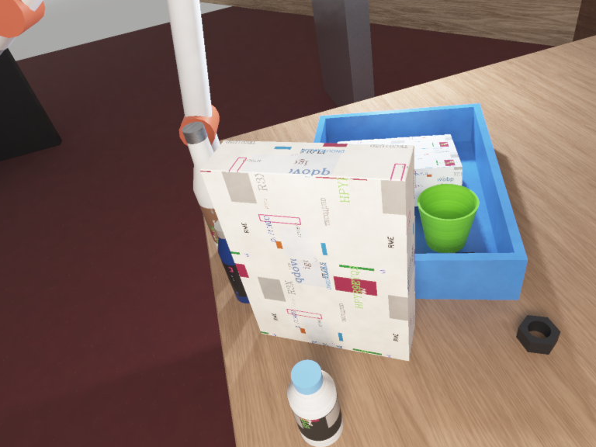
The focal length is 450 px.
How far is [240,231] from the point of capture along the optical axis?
47.8 cm

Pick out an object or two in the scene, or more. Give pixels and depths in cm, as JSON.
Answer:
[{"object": "box", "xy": [322, 239], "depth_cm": 44.5}, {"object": "bottle", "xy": [315, 404], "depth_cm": 43.4}, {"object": "cup", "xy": [447, 207], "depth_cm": 67.4}, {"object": "nut", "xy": [541, 327], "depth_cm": 53.3}]

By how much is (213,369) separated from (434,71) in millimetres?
2124

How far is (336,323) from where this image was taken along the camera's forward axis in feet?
1.760

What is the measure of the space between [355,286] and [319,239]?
0.239 ft

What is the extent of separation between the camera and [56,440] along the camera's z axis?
1.261 metres

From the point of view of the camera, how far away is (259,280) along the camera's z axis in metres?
0.527

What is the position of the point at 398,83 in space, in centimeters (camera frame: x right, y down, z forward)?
(58.1, -81.0, 257.7)

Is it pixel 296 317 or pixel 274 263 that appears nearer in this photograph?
pixel 274 263

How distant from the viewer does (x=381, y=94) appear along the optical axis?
8.237ft

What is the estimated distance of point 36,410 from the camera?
4.418 ft

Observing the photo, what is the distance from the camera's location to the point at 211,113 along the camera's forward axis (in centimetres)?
81.1

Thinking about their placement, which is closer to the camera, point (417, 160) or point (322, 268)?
point (322, 268)

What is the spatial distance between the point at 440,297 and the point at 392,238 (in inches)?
8.97

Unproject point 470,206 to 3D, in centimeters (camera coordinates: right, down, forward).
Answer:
(24.8, -2.5, 64.0)

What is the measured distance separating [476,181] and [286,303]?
0.429 metres

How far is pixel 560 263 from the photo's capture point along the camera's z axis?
0.611 metres

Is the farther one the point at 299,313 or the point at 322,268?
the point at 299,313
